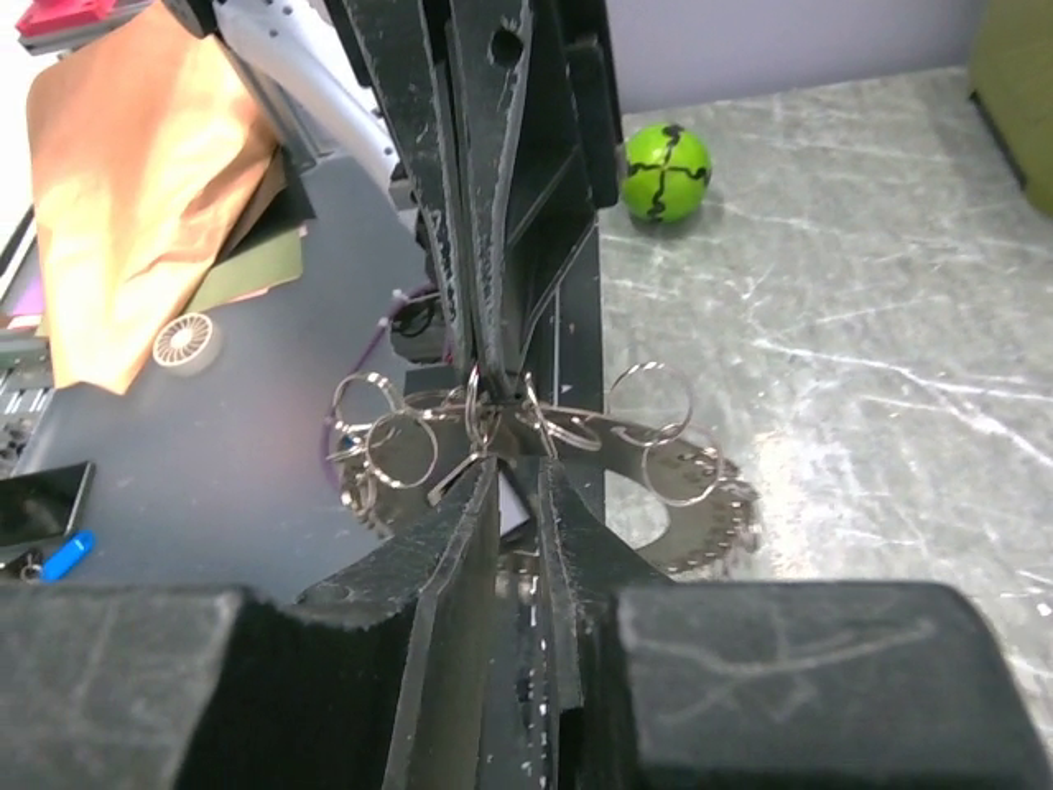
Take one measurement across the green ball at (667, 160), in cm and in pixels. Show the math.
Real size ~ 7.8 cm
Edge pixels: (667, 124), (667, 221)
Size in pixels = 221 - 124 = 97 px
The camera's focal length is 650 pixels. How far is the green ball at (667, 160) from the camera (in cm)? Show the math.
Depth = focal length * real size / size in pixels = 650 * 7.8 / 97 = 52.3 cm
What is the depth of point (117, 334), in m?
0.618
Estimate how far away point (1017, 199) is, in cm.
52.5
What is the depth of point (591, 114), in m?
0.186
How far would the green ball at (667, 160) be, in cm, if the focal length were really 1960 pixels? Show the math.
Depth = focal length * real size / size in pixels = 1960 * 7.8 / 97 = 157.6 cm
